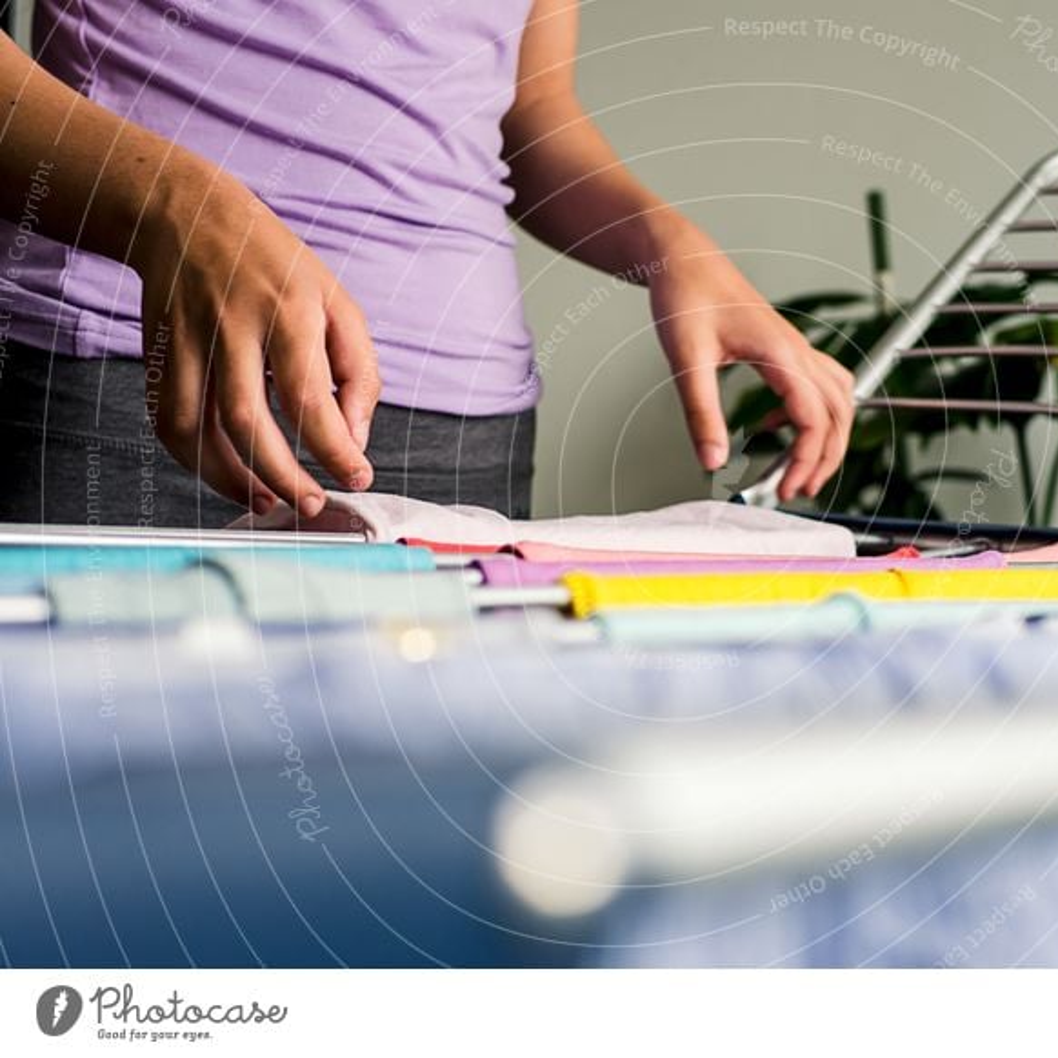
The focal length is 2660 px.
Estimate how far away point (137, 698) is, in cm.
82.3
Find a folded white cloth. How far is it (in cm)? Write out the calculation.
Location: (573, 531)
Edges: (229, 526), (851, 537)
Span in the image = √((851 - 229)² + (537 - 526)²) = 622 px
Physical span ≈ 30.5 cm
Distance from the camera = focal length × physical span / span in the image = 2660 × 30.5 / 622 = 130.4 cm
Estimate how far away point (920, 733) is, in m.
0.93
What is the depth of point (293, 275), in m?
1.00
